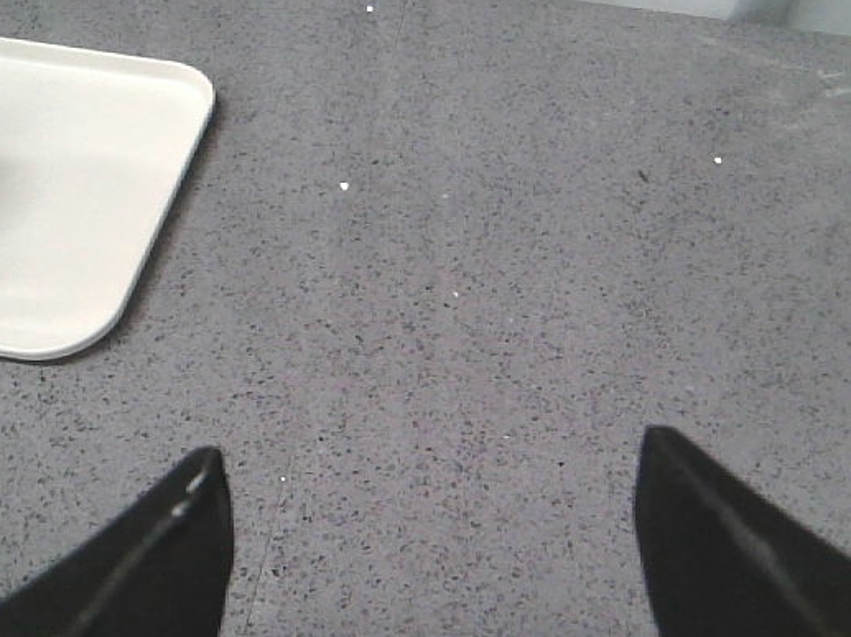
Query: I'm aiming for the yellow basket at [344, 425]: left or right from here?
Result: yellow basket not visible
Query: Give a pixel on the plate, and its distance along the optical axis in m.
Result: [53, 180], 0.448 m
